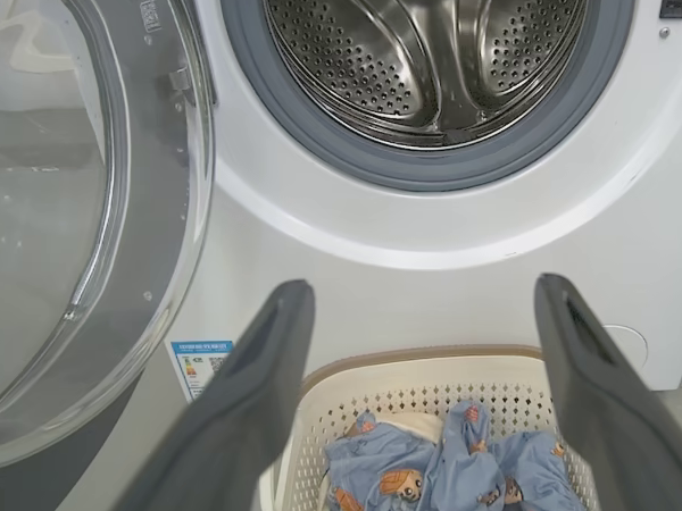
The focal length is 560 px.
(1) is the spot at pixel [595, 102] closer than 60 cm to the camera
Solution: yes
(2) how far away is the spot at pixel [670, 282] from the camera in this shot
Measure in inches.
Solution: Maybe 21.2 in.
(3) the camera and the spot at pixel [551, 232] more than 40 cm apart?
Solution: yes
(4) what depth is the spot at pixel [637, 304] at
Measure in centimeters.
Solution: Maybe 56.1 cm.
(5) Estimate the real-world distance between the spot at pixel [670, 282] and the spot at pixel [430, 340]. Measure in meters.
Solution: approx 0.256 m
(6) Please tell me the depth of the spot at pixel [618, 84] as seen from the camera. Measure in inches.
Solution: The camera is 17.6 in from the spot at pixel [618, 84].
